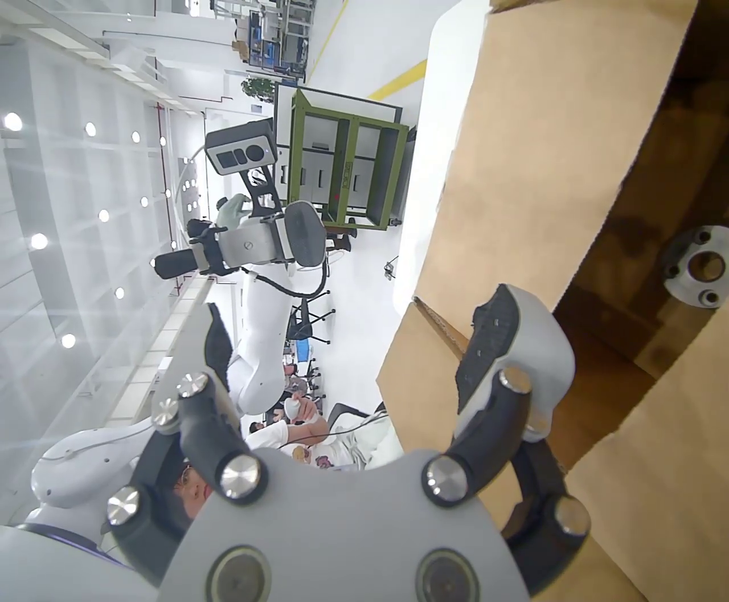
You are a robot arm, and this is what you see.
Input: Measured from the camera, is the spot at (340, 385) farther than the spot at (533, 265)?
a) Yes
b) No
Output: a
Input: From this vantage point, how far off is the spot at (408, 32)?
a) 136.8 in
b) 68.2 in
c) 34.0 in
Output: b
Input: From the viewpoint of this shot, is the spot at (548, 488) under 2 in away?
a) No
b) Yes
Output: a
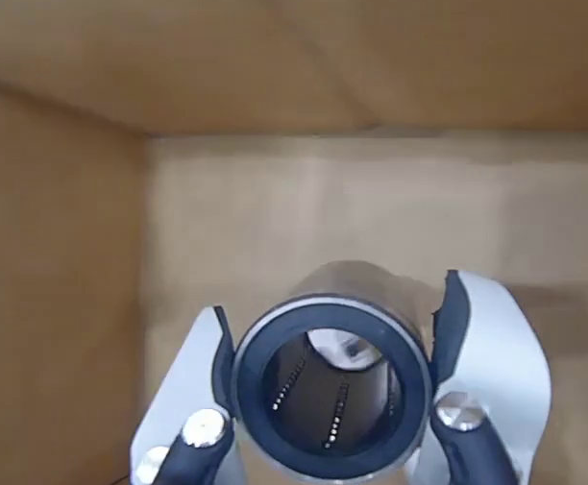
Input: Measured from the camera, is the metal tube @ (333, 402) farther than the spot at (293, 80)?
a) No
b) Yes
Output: a
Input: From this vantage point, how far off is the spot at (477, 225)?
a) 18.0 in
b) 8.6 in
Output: b
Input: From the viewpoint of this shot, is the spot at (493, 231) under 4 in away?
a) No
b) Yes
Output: a
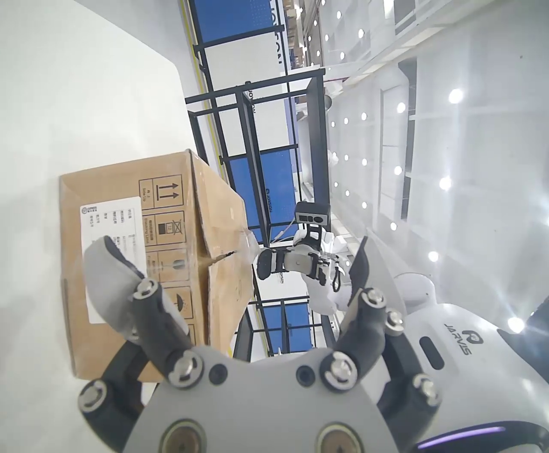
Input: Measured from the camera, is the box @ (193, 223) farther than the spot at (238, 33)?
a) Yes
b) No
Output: b
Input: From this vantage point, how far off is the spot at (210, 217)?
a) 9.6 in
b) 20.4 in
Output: a
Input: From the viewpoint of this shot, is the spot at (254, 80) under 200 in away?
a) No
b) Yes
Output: b
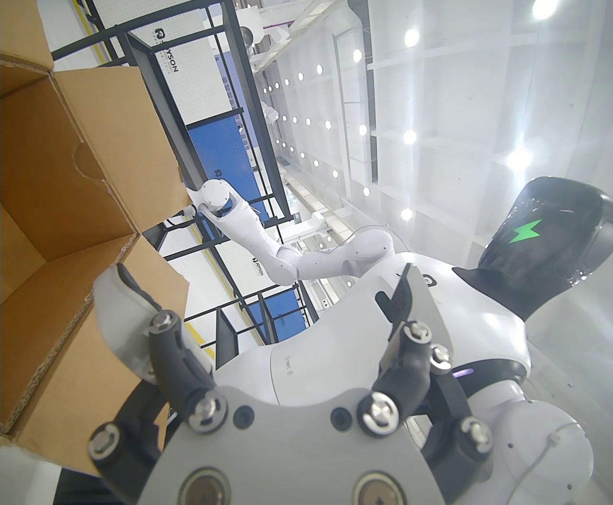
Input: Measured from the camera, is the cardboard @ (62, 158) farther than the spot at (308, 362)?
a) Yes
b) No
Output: b
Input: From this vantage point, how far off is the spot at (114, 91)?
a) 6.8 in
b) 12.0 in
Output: b
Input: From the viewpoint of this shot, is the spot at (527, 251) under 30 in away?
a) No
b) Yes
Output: b
